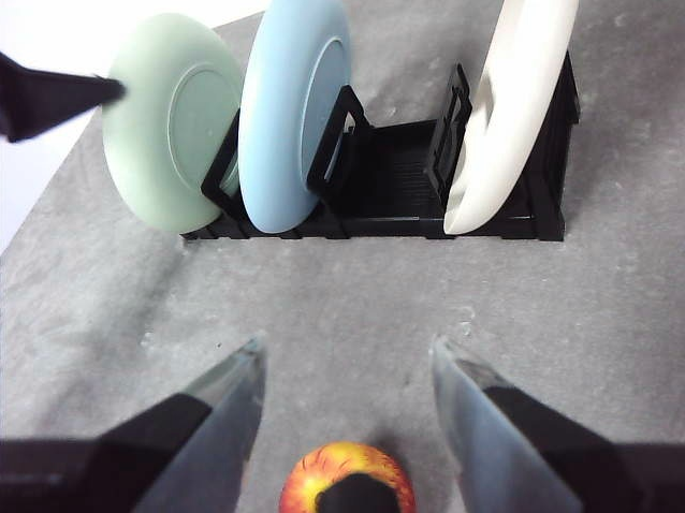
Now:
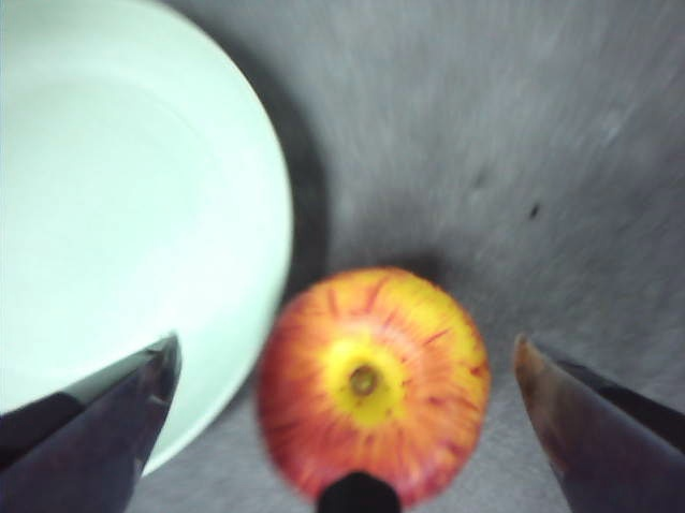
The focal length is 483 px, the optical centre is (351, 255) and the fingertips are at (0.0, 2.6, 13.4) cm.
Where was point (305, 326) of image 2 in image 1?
[293, 478]
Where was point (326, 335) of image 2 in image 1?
[302, 479]
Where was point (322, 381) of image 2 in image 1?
[302, 503]
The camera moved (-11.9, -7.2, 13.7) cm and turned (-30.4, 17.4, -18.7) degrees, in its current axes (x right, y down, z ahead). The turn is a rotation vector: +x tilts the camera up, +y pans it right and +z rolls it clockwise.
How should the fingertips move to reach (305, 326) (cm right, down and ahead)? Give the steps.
Same point in image 1: (293, 478)
Lens distortion: small
With the camera's turn undone = (293, 478) rotated by (30.4, -17.4, 18.7) degrees = (115, 162)
Parallax in x = 115 - 305 = -190 px
Pixels from centre = 115 - 351 = -236 px
Depth = (focal length · move right - pixels from centre · move ahead) / parallax = (483 · (-11.9) - (-236) · 13.7) / (-190) = (-5747.7 - (-3233.2)) / (-190) = -2514.5 / (-190) = 13.2 cm
Right of the camera = (x - centre x) · depth / focal length = (305 - 351) · 13.2 / 483 = -1.3 cm
Down from the camera = (y - centre y) · depth / focal length = (326 - 255) · 13.2 / 483 = 1.9 cm
Offset = (right, down, depth) - fingertips = (-1.3, 1.9, 13.2) - (0.0, 2.6, 13.4) = (-1.3, -0.7, -0.2) cm
Between the fingers? yes
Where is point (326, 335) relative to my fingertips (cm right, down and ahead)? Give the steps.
Same point in image 1: (302, 479)
Lens distortion: small
With the camera's turn undone = (302, 479) rotated by (30.4, -17.4, 18.7) degrees = (124, 166)
Parallax in x = 124 - 326 = -202 px
Pixels from centre = 124 - 351 = -227 px
Depth = (focal length · move right - pixels from centre · move ahead) / parallax = (483 · (-11.9) - (-227) · 13.7) / (-202) = (-5747.7 - (-3109.9)) / (-202) = -2637.8 / (-202) = 13.1 cm
Right of the camera = (x - centre x) · depth / focal length = (326 - 351) · 13.1 / 483 = -0.7 cm
Down from the camera = (y - centre y) · depth / focal length = (335 - 255) · 13.1 / 483 = 2.2 cm
Offset = (right, down, depth) - fingertips = (-0.7, 2.2, 13.1) - (0.0, 2.6, 13.4) = (-0.7, -0.4, -0.3) cm
Between the fingers? yes
